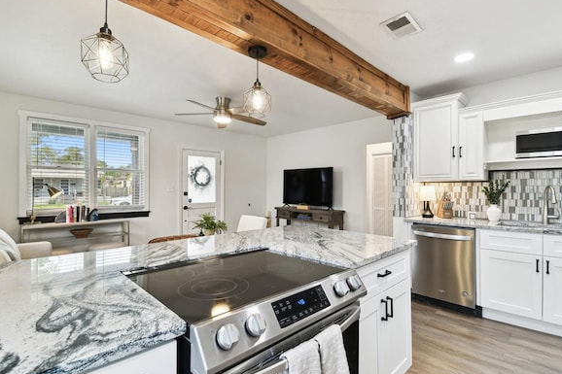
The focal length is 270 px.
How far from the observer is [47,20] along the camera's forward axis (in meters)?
2.00

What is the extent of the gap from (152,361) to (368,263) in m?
1.11

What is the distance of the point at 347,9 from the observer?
1.88 meters

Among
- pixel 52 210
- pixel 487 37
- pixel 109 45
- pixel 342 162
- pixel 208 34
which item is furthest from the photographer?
pixel 342 162

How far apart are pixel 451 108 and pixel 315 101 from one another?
164cm

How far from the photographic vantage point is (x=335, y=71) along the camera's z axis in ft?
7.55

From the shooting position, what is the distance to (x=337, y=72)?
2.32 meters

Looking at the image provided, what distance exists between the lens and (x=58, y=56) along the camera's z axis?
2.54 metres

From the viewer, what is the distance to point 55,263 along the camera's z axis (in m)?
1.27

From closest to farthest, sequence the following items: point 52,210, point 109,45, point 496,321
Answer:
point 109,45 → point 496,321 → point 52,210

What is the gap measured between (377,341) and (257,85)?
184cm

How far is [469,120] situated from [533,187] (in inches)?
37.8

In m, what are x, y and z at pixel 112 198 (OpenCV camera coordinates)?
(-2.70, 0.19, 4.38)

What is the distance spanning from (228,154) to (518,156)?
4653mm

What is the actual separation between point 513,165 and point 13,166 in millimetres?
6124

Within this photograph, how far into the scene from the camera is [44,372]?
0.56 meters

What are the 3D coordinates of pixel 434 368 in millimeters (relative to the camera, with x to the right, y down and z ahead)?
(1112, 1321, 2010)

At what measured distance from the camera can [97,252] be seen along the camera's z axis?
4.93 ft

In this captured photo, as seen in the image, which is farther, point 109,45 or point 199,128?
point 199,128

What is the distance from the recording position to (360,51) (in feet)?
8.08

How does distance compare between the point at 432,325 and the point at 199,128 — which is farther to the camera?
the point at 199,128

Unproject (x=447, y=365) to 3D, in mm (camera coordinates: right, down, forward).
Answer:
(1230, 1321, 2043)

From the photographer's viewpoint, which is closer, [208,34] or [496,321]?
[208,34]
